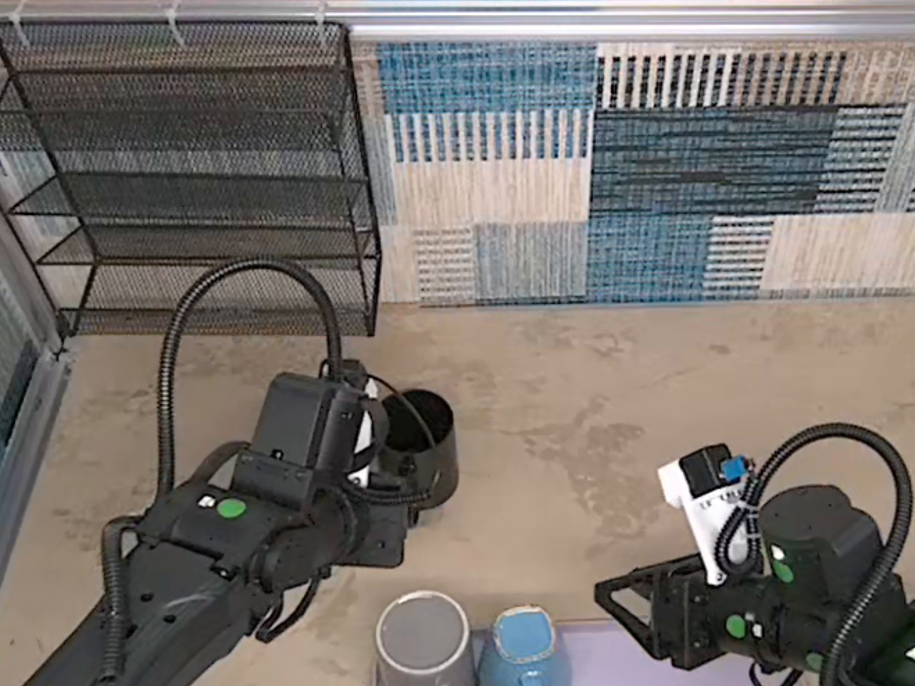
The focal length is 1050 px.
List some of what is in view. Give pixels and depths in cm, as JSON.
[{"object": "teal blue patterned mug", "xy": [524, 675], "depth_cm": 84.8}, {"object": "grey mug", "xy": [422, 642], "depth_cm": 84.6}, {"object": "black wire mesh shelf rack", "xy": [161, 177], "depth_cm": 112.2}]
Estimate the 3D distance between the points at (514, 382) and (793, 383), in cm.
31.8
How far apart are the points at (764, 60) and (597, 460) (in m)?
0.432
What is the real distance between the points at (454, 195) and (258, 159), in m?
0.211
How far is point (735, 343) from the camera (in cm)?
120.8
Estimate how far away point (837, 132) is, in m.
1.109
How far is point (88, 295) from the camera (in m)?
1.143
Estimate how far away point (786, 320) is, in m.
1.234
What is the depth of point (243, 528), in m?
0.575
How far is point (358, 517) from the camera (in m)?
0.727
